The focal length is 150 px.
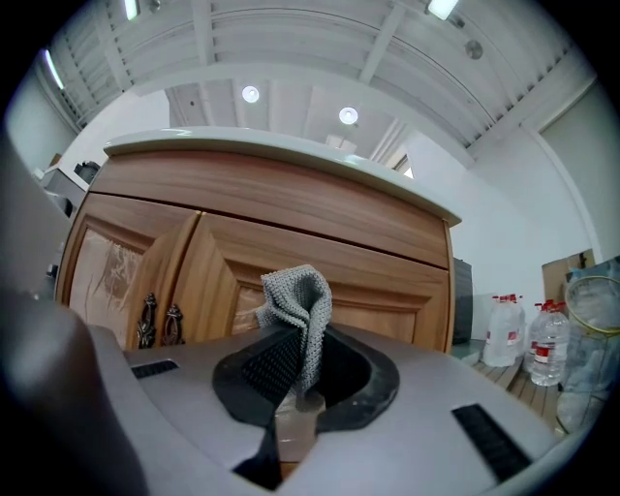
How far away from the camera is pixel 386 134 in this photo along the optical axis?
3242mm

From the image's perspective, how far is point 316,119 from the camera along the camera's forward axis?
4.21m

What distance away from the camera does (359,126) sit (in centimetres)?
379.8

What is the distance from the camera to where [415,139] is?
104.88 inches

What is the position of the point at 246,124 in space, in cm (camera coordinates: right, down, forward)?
(-268.6, -532.0, 476.5)

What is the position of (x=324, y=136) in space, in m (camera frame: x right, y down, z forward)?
(0.546, -4.408, 4.798)

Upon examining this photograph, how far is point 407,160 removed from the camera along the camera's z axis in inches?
137.44

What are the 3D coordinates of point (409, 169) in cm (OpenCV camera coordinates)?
(282.5, -230.0, 336.6)

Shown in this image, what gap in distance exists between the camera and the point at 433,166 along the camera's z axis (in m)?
2.13

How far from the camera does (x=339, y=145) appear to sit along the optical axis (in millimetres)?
4442

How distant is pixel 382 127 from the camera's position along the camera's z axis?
352.5cm

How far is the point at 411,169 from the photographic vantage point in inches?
110.58
